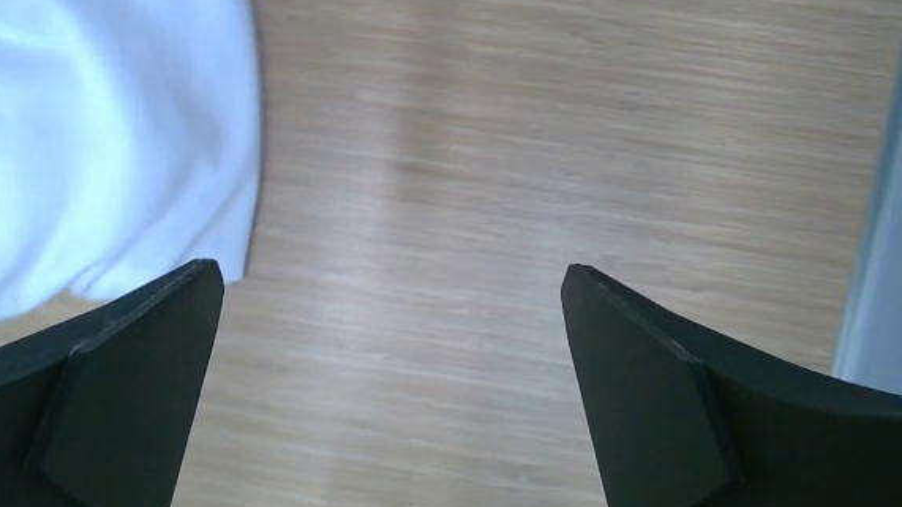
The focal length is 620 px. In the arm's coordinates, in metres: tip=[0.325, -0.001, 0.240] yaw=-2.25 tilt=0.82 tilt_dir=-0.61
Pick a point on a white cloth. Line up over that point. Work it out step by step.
White cloth: pixel (75, 82)
Going straight down, the gripper lands at: (420, 204)
Gap right in the image ≈ -0.183 m
Gap up in the image ≈ 0.066 m
Image right, in the arm's axes = (cos(yaw), sin(yaw)) = (cos(-2.25), sin(-2.25)) = (-0.628, -0.778)
Image up, in the arm's axes = (-sin(yaw), cos(yaw)) = (0.778, -0.628)
Move = gap right × image right + gap up × image up = -0.183 × (-0.628, -0.778) + 0.066 × (0.778, -0.628) = (0.166, 0.101) m
Target = tip + move = (0.325, -0.001) + (0.166, 0.101) = (0.491, 0.100) m
Length of the move = √(0.166² + 0.101²) = 0.194 m
Lined up already (within 0.02 m)? 0.194 ≥ 0.02, so no
